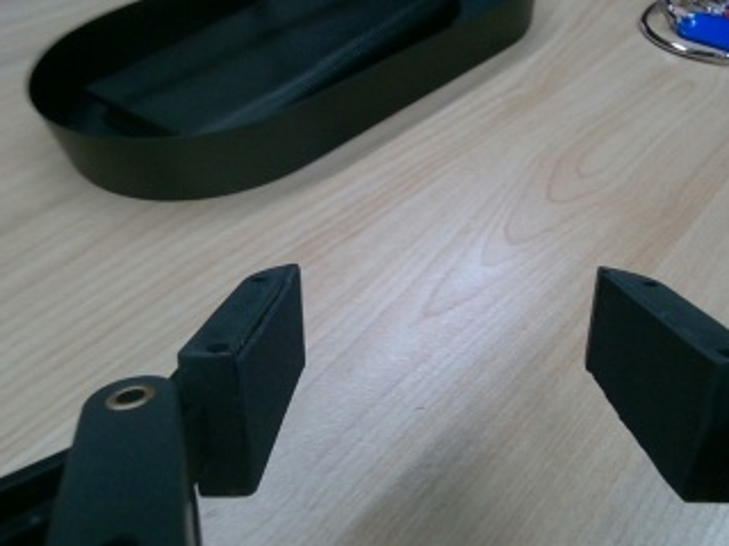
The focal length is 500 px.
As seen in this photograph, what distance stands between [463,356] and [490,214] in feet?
0.21

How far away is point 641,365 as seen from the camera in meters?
0.08

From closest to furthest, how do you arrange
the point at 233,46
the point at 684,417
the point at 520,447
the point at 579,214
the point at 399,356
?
the point at 684,417, the point at 520,447, the point at 399,356, the point at 579,214, the point at 233,46

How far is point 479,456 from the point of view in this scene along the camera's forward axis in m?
0.13

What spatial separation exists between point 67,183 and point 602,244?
230 mm

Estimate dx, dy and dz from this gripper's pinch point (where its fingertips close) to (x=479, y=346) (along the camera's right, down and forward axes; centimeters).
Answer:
(1.9, 1.6, 4.3)

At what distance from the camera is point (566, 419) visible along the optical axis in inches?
5.39

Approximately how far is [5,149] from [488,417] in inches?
10.25

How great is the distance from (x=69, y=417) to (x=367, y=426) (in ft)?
0.30

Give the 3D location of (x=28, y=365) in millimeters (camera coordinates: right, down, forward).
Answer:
(-109, 30, 168)

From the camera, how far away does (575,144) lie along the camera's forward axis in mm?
217

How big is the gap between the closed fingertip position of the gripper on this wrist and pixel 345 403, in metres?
0.05

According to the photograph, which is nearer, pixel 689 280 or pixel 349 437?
pixel 349 437

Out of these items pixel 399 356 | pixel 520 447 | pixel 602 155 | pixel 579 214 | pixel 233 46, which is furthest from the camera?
pixel 233 46

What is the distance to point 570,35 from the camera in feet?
0.93

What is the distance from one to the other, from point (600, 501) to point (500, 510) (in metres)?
0.03

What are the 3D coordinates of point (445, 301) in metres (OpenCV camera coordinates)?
(0.028, 0.010, 0.168)

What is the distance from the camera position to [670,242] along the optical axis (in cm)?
17.5

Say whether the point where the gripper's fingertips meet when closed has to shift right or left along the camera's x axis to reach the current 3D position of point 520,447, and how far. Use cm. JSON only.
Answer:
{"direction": "right", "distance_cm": 2.5}

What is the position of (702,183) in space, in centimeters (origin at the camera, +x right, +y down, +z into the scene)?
(13.9, -3.7, 19.3)

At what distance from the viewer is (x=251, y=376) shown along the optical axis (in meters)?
0.07

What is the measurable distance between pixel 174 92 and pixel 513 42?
7.37 inches

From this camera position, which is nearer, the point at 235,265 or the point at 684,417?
the point at 684,417

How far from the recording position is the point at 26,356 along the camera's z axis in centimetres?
17.1

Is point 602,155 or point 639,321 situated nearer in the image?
point 639,321

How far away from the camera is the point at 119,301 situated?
0.599 feet

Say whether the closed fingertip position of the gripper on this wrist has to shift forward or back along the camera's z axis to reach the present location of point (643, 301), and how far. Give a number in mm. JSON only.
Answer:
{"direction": "back", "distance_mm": 33}
